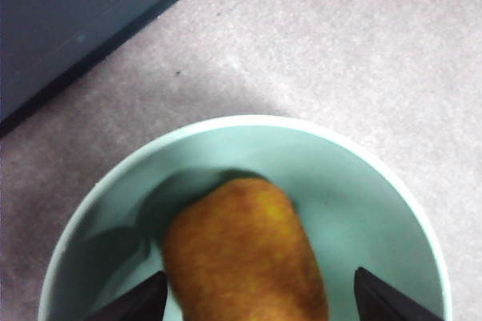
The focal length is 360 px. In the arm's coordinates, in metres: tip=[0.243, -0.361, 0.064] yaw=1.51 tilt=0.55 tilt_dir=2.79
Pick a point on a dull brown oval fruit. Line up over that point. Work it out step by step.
Dull brown oval fruit: at (241, 263)
Spot straight below the gripper: (265, 279)
Error right in the picture ≈ -0.008 m
Error up in the picture ≈ 0.006 m
Picture right, in the arm's axes = (cos(yaw), sin(yaw)) = (cos(1.51), sin(1.51)) = (0.061, 0.998)
Picture up, in the arm's axes = (-sin(yaw), cos(yaw)) = (-0.998, 0.061)
Move = error right × picture right + error up × picture up = -0.008 × (0.061, 0.998) + 0.006 × (-0.998, 0.061) = (-0.006, -0.008) m
Goal = tip + move = (0.243, -0.361) + (-0.006, -0.008) = (0.237, -0.369) m
Distance to move = √((-0.006)² + (-0.008)²) = 0.010 m
Lined up to begin with (within 0.02 m)? 0.010 < 0.02, so yes
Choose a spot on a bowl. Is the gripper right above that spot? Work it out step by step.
Bowl: at (362, 219)
Spot straight below the gripper: (265, 279)
Error right in the picture ≈ 0.039 m
Error up in the picture ≈ 0.021 m
Picture right, in the arm's axes = (cos(yaw), sin(yaw)) = (cos(1.51), sin(1.51)) = (0.061, 0.998)
Picture up, in the arm's axes = (-sin(yaw), cos(yaw)) = (-0.998, 0.061)
Move = error right × picture right + error up × picture up = 0.039 × (0.061, 0.998) + 0.021 × (-0.998, 0.061) = (-0.019, 0.040) m
Goal = tip + move = (0.243, -0.361) + (-0.019, 0.040) = (0.224, -0.321) m
Distance to move = √((-0.019)² + 0.040²) = 0.044 m
Lined up (within 0.02 m)? 0.044 ≥ 0.02, so no
